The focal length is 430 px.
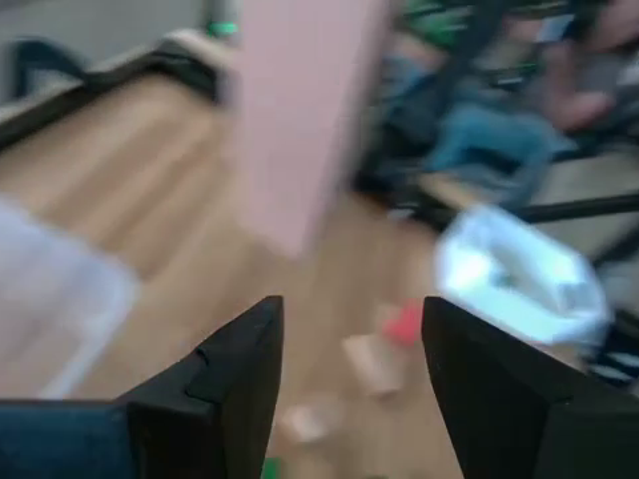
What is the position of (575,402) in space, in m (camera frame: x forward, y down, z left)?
(0.059, 0.023, -0.036)

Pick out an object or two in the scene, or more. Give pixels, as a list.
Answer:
- bar (297,120)

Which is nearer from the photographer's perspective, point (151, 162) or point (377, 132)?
point (151, 162)

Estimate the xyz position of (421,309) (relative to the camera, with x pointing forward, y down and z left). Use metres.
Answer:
(0.516, 0.084, -0.122)

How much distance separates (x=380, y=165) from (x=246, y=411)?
0.611 metres

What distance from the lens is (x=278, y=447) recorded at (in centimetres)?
33.9

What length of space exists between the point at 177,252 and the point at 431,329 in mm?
365

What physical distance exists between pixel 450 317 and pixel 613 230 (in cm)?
67.2

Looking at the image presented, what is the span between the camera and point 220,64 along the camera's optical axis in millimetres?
703

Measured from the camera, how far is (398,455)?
1.255ft

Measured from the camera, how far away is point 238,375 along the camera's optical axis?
2.57 inches

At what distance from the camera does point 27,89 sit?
1.643 ft

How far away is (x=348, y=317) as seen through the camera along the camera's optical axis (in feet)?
1.546

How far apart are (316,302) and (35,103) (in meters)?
0.367

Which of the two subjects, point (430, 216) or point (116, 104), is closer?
point (116, 104)

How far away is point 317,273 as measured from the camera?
1.626ft

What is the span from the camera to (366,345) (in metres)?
0.451

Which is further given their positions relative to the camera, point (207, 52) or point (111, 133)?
point (207, 52)
